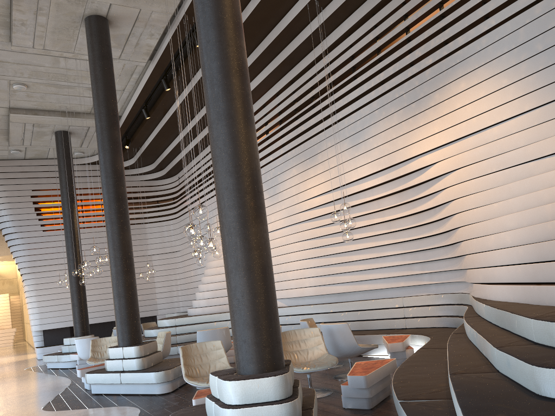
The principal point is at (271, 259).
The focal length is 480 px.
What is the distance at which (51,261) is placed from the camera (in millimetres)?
14872

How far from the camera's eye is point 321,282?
9.04 meters

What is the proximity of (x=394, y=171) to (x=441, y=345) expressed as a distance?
8.58 feet

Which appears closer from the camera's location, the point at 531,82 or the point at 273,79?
the point at 531,82

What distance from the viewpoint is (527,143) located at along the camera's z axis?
5.19 metres

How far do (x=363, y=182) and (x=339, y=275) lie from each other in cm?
190

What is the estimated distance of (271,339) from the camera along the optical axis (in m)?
3.55

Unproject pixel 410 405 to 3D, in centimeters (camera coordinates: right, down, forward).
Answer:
(99, 105, 343)

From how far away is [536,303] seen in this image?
4.02 m

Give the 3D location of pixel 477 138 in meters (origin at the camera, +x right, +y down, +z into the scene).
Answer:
(2.46, -1.46, 5.74)

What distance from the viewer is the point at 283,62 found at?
28.7 feet

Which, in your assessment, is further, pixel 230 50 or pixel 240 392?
pixel 230 50

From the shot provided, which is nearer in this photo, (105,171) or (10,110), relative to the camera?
(105,171)

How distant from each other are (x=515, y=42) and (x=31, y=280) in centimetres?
1423

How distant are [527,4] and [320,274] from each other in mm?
5277

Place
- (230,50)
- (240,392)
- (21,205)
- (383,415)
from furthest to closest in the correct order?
1. (21,205)
2. (383,415)
3. (230,50)
4. (240,392)

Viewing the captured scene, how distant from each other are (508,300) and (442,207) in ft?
7.09

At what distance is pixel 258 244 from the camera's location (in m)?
3.59

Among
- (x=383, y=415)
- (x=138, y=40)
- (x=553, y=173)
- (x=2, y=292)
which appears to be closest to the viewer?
(x=383, y=415)

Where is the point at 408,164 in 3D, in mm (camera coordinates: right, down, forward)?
(1930, -1335, 6732)

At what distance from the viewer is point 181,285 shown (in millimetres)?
15437

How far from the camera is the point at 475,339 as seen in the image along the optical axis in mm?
4306

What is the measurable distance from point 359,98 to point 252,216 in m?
4.86
